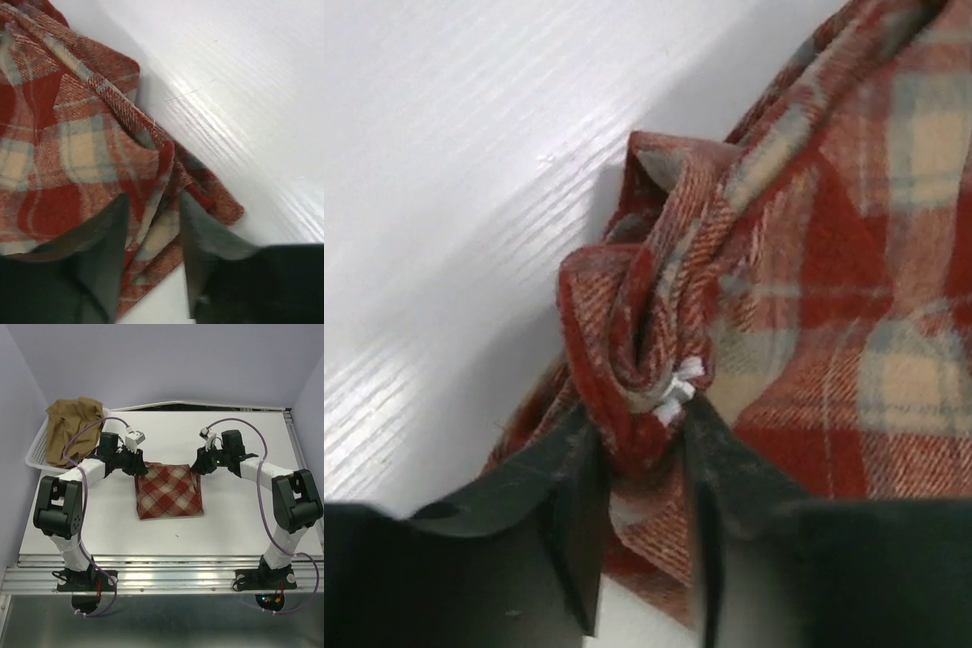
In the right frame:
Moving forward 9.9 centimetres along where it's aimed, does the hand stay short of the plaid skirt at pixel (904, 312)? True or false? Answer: false
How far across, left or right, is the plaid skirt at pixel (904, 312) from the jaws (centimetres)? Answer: right: 8.6 centimetres
